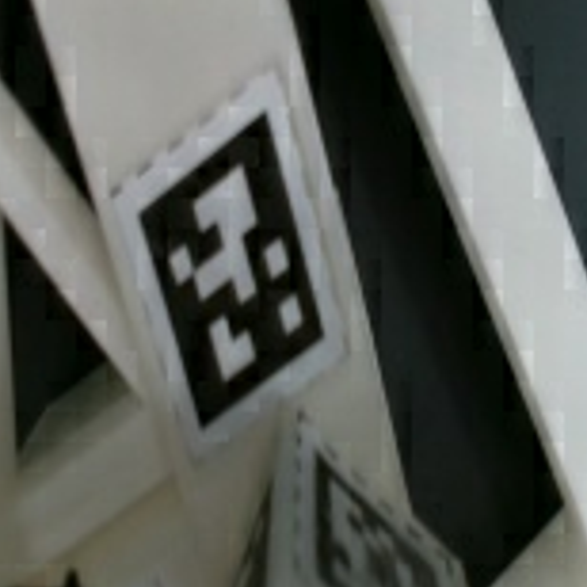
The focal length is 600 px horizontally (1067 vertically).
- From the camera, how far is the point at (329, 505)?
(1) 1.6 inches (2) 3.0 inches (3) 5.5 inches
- (2) 3.0 inches
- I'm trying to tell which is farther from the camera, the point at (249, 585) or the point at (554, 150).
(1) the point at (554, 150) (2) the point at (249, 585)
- (1) the point at (554, 150)
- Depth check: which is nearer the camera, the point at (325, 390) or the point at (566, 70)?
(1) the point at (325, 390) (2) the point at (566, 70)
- (1) the point at (325, 390)
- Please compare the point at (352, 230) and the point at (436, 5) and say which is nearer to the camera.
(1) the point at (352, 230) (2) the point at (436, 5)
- (2) the point at (436, 5)
